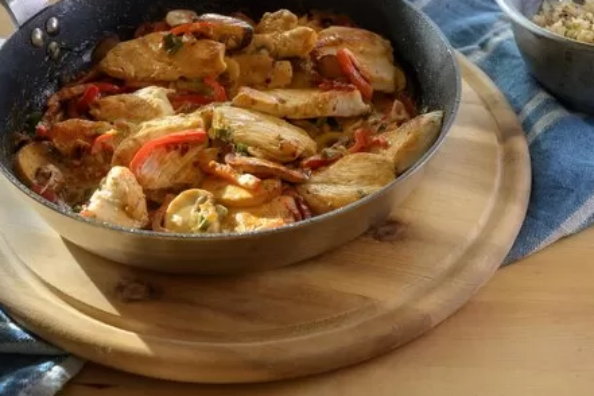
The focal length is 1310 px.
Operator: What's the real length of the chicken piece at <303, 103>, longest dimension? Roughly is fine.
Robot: 85 mm.
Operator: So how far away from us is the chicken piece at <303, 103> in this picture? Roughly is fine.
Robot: 817 mm.
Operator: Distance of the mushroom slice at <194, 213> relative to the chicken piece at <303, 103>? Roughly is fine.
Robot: 121 mm.
